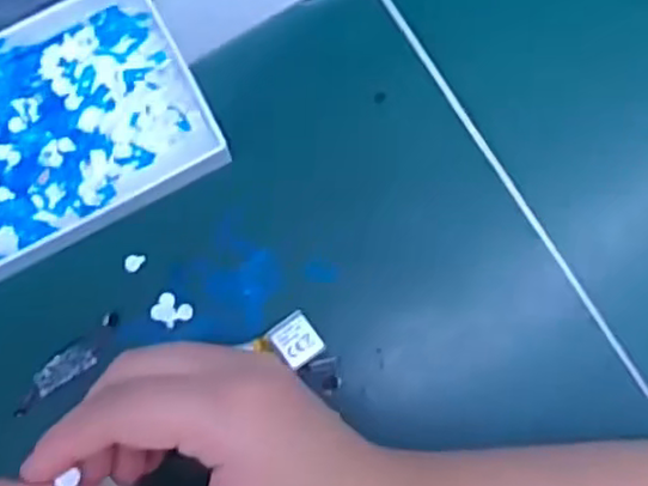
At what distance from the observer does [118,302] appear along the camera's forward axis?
1.215 ft

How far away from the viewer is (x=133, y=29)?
38.9 cm

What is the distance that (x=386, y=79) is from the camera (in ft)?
1.284

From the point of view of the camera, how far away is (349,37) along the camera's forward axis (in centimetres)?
39.6

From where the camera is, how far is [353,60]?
394 mm

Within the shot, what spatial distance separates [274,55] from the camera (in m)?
0.395

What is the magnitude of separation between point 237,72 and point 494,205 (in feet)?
0.461

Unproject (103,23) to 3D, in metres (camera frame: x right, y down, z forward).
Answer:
(-0.109, -0.109, 0.389)

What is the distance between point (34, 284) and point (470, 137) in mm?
216

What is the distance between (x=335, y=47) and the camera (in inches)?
15.59

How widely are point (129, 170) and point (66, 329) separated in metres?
0.080

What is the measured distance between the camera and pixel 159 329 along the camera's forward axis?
372mm

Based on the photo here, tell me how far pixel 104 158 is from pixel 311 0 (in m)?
0.130

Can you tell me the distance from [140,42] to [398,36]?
0.127m

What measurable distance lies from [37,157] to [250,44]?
0.386ft

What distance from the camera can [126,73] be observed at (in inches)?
15.15

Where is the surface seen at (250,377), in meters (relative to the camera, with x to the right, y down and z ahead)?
(-0.023, 0.042, 0.253)

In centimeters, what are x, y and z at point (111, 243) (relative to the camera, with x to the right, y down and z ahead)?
(-10.0, 0.0, 37.3)
